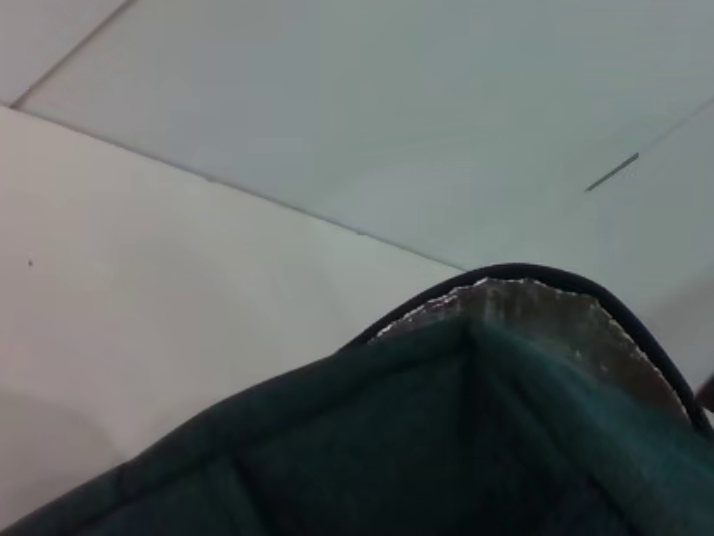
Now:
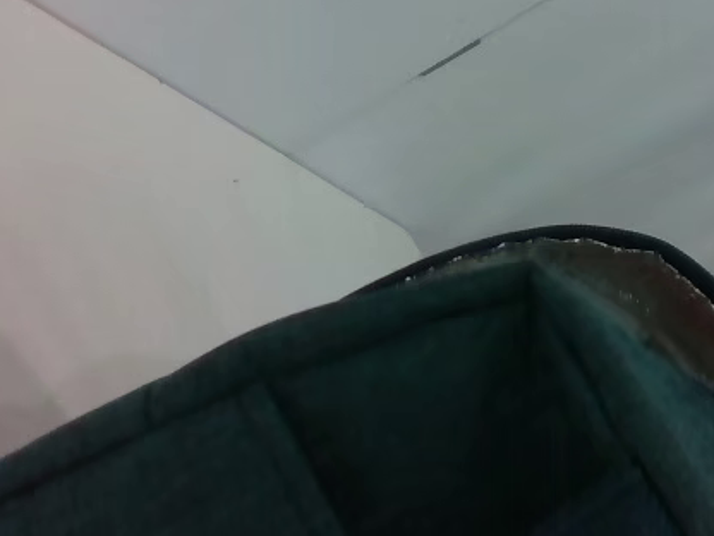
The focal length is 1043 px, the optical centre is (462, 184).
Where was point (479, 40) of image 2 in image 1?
[637, 154]
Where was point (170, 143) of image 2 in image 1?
[372, 289]
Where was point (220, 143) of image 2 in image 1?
[413, 277]
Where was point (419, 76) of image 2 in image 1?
[583, 193]
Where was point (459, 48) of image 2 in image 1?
[616, 166]
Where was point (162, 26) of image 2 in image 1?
[357, 193]
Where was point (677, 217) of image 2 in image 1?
out of view
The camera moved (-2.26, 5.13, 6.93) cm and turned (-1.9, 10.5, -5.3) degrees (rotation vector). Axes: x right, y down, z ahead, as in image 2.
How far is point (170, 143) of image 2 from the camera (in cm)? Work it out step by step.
Same point in image 1: (372, 289)
Lens distortion: small
Without the rotation = (372, 289) rotated by (1.9, -10.5, 5.3) degrees = (167, 239)
Disparity in y = 239 - 143 = 96 px
Pixels from centre = 239 - 184 = 55 px
Depth = (focal length * move down - pixels from centre * move ahead) / disparity = (1043 * 5.13 - 55 * 6.93) / 96 = (5350.59 - 381.15) / 96 = 4969.44 / 96 = 51.8 cm
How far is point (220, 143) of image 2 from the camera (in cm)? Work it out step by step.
Same point in image 1: (413, 277)
Lens distortion: small
Without the rotation = (413, 277) rotated by (1.9, -10.5, 5.3) degrees = (211, 230)
Disparity in y = 230 - 143 = 87 px
Pixels from centre = 230 - 184 = 46 px
Depth = (focal length * move down - pixels from centre * move ahead) / disparity = (1043 * 5.13 - 46 * 6.93) / 87 = (5350.59 - 318.78) / 87 = 5031.81 / 87 = 57.8 cm
